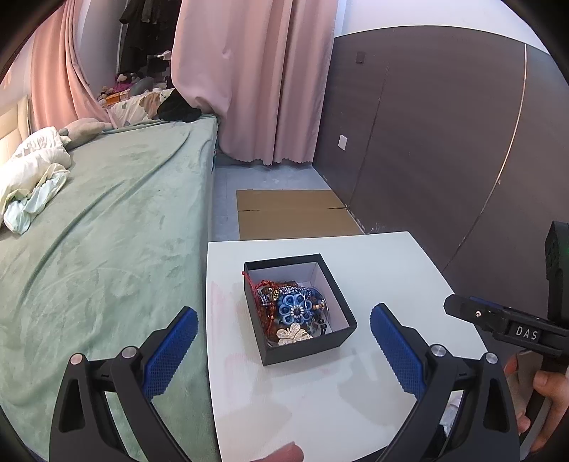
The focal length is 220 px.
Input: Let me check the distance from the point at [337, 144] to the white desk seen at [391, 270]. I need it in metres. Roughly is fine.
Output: around 1.26 metres
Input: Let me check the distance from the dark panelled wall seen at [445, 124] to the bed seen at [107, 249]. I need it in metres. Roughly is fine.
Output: around 1.07 metres
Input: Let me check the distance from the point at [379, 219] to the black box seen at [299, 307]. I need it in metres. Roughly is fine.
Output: around 0.97 metres
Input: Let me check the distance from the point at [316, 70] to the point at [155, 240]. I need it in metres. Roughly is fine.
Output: around 1.54 metres
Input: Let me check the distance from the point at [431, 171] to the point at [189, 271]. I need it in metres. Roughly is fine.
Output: around 0.88 metres
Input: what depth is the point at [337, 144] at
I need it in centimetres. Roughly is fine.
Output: around 137 centimetres
